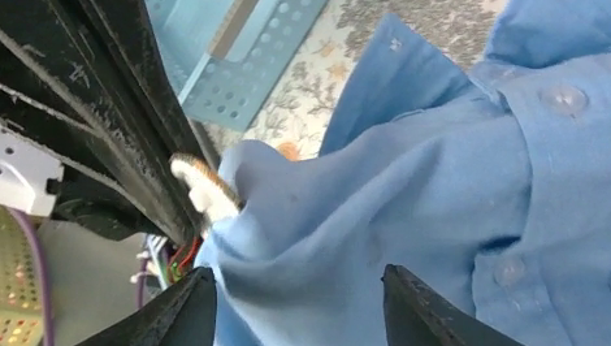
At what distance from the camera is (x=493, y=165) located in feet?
0.63

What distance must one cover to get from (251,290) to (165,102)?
0.06 m

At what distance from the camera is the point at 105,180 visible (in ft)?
0.57

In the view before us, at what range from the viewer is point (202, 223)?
0.16m

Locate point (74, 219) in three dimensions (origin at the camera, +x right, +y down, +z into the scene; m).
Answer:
(-0.191, 0.038, 0.461)

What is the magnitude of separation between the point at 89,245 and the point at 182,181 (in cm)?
62.6

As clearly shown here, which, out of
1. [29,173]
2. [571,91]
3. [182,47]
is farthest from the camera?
[182,47]

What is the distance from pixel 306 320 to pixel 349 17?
1.220 ft

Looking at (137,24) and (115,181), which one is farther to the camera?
(115,181)

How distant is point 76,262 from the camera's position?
738mm

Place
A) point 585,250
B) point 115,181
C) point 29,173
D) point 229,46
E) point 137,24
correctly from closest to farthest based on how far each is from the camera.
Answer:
point 137,24 → point 115,181 → point 585,250 → point 29,173 → point 229,46

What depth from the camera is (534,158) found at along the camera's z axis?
0.20 metres

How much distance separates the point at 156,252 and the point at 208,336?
19.17 inches

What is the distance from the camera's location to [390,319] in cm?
12.9

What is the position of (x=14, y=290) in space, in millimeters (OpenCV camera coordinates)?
(-379, 153, 717)

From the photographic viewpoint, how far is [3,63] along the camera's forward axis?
0.538 ft

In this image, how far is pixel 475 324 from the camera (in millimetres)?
98

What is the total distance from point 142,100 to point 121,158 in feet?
0.05

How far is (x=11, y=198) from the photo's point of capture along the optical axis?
43.3 cm

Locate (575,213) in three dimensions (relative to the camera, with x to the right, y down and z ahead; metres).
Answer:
(0.102, 0.016, 0.211)

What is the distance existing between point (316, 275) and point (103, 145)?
7.2 cm

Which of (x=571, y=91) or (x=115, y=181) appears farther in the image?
(x=571, y=91)

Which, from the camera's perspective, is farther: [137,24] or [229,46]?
[229,46]
